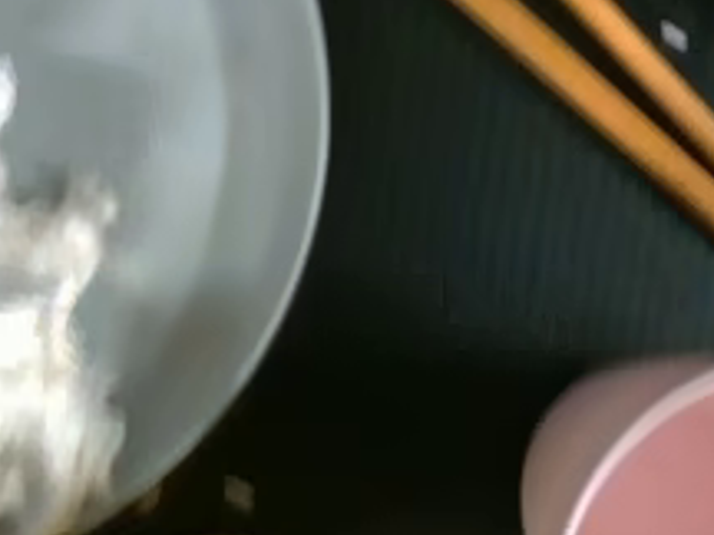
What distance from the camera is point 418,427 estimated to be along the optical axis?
242 millimetres

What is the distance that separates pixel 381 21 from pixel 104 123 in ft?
0.20

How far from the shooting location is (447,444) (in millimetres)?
242

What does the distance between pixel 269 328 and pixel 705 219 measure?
0.329ft

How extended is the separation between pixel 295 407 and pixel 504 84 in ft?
0.28

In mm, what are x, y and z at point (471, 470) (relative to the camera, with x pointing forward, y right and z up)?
(243, 26, -46)

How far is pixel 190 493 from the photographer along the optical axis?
0.792 feet

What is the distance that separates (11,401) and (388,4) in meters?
0.11

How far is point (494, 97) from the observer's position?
240 millimetres

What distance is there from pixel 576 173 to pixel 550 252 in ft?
0.06

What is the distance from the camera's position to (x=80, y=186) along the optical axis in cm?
23.6

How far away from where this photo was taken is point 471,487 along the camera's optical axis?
24.3 cm

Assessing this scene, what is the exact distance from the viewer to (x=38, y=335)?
212mm

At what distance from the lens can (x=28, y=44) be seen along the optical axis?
235 millimetres

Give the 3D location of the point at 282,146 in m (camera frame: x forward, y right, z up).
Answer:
(0.227, -0.014, 0.024)

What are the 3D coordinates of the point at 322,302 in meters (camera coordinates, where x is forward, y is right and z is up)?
(0.241, -0.006, -0.008)

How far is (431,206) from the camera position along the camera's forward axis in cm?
24.0
